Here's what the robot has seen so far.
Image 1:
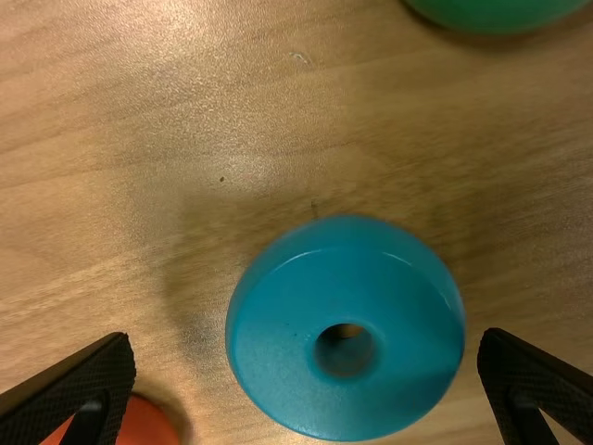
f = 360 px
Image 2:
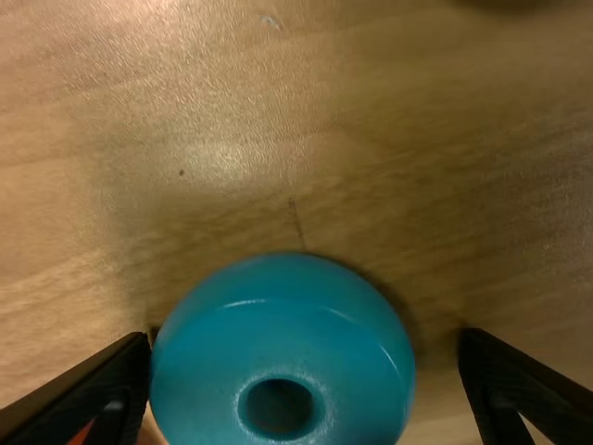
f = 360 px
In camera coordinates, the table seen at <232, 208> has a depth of 8.4 cm.
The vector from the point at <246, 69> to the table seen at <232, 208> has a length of 3.0 cm.
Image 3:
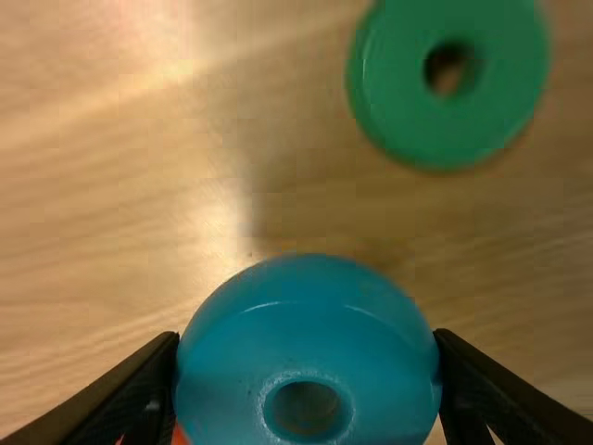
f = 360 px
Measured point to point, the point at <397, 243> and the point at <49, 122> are 13.4 cm apart.
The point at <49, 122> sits 12.9 cm from the camera.
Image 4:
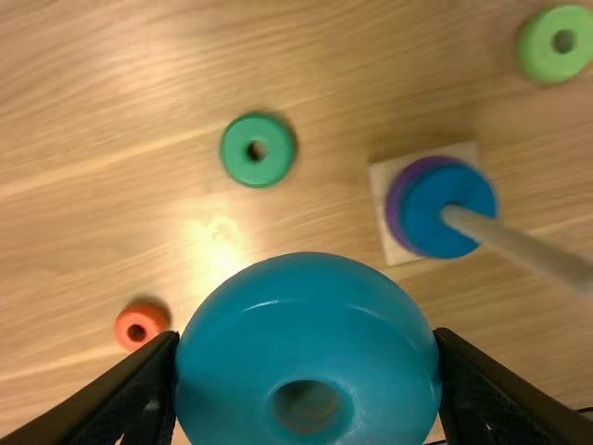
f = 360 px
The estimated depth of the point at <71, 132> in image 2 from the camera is 7.9 cm.
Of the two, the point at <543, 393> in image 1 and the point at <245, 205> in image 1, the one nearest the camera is the point at <543, 393> in image 1.
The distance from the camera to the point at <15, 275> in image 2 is 9.3 cm.
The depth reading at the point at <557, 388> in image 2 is 6.1 cm.
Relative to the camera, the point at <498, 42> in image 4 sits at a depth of 27.7 cm.
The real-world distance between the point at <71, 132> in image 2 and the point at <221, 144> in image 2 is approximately 3.4 cm.
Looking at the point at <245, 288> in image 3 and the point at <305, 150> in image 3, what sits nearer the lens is the point at <245, 288> in image 3.
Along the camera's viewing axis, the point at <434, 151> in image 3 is 10.6 cm out.
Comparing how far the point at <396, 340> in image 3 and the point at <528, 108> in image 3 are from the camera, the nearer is the point at <396, 340> in image 3.
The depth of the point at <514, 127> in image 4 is 29.1 cm.
